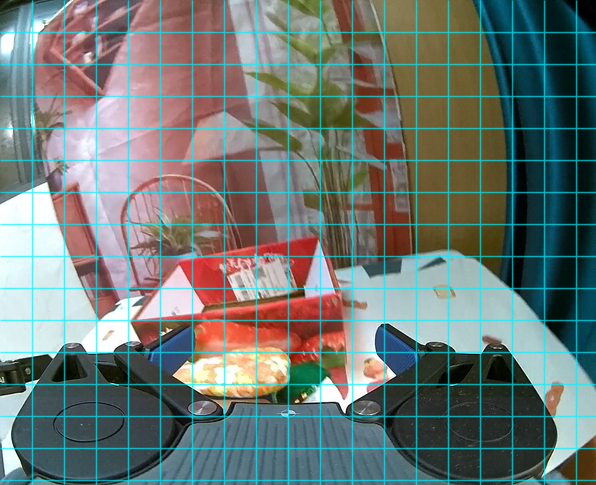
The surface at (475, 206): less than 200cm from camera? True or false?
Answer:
true
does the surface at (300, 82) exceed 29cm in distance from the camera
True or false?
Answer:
true
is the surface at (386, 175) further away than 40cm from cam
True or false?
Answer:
true
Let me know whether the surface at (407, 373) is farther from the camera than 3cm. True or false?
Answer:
true
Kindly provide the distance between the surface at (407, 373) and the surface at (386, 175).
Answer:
73.4cm
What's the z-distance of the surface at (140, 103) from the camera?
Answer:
66.4cm
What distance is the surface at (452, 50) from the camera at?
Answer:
48.8cm
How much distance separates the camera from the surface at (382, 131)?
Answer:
66.0cm
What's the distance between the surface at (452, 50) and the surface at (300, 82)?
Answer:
44.9cm
